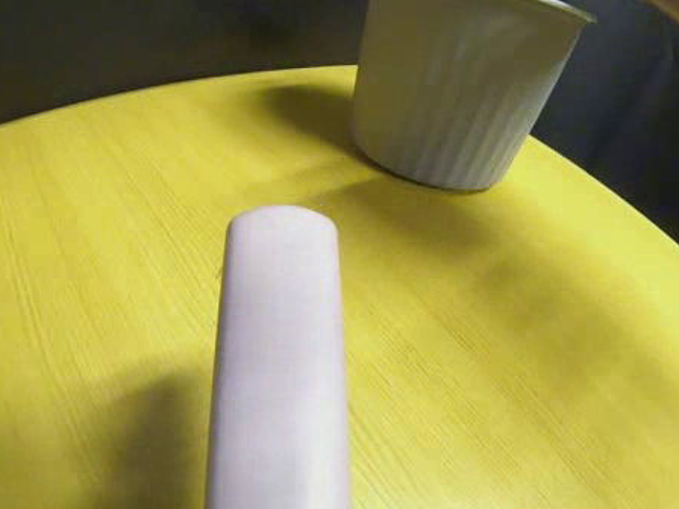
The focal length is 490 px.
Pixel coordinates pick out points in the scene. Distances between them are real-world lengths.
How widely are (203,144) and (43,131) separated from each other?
0.179 metres

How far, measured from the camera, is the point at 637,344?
1.175 ft

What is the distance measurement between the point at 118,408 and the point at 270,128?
36.4 centimetres

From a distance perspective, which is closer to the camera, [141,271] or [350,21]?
[141,271]

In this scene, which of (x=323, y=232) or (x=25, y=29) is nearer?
(x=323, y=232)

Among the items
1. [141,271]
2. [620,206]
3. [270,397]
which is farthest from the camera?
[620,206]

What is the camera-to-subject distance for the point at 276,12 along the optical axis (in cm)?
55.7

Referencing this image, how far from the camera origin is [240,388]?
0.377 feet

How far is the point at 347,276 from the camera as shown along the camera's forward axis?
0.339 meters

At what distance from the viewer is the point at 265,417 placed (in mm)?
110

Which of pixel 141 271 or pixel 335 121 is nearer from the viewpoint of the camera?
pixel 141 271

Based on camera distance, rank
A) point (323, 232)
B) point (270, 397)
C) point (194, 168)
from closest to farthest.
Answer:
1. point (270, 397)
2. point (323, 232)
3. point (194, 168)

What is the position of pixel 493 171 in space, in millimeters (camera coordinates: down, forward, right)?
(-96, 456, 151)

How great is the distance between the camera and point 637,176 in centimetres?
90.6

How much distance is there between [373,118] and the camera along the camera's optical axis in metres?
0.446

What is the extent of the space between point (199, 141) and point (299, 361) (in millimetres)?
380

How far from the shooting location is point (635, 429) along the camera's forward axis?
0.288 metres

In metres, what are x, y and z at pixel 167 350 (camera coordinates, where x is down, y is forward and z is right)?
(0.061, 0.261, -0.099)

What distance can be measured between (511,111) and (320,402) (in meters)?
0.370

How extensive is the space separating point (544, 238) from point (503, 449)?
25.6cm

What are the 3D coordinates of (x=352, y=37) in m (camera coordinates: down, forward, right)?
(-0.372, 0.660, 0.031)

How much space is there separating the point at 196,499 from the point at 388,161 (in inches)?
14.52

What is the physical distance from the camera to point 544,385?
301mm
